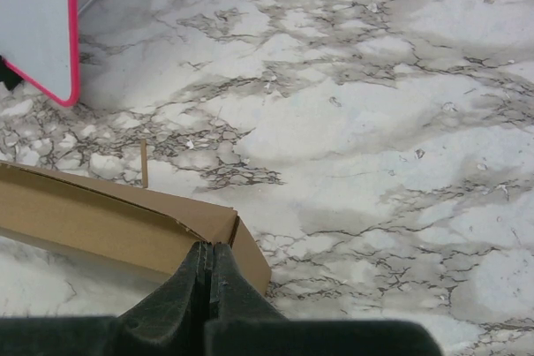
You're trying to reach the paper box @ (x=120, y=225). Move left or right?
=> Left, as far as I can tell.
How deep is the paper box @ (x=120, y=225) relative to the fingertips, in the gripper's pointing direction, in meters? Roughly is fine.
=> Around 0.02 meters to go.
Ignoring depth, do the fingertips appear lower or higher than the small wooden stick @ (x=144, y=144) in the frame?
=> In the frame, the fingertips appear lower than the small wooden stick @ (x=144, y=144).
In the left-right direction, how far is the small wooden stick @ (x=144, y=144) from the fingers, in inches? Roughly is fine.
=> Something like 3 inches to the left.
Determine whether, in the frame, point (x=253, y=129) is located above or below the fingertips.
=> In the frame, point (x=253, y=129) is above the fingertips.
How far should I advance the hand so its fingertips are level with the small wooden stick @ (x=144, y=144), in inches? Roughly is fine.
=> Approx. 7 inches.
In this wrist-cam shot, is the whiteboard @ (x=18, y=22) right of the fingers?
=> No.
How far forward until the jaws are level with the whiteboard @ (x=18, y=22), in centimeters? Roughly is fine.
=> It's 28 centimeters.
